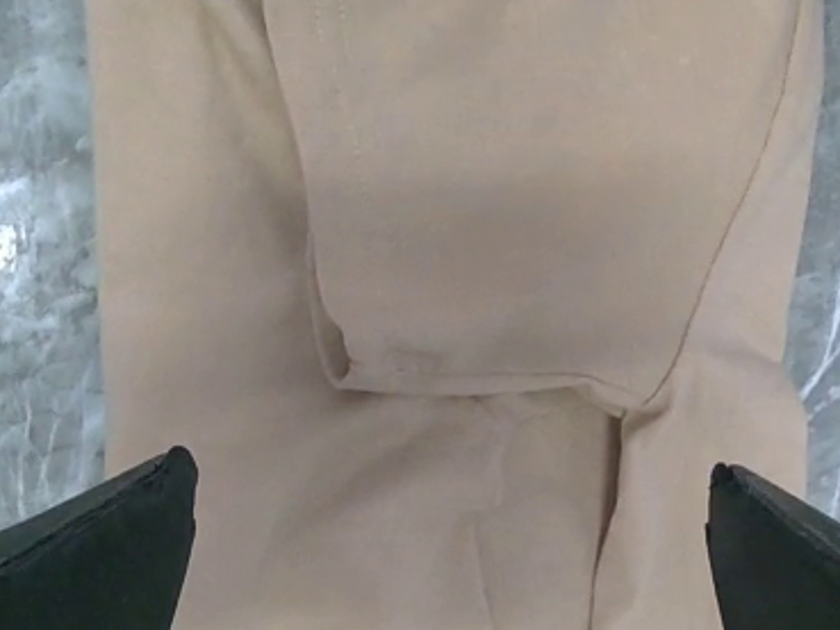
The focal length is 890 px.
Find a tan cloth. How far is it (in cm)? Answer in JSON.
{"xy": [458, 94], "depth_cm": 26.0}
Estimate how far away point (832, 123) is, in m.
0.32
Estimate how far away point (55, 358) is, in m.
0.23
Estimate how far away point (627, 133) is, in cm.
27.4
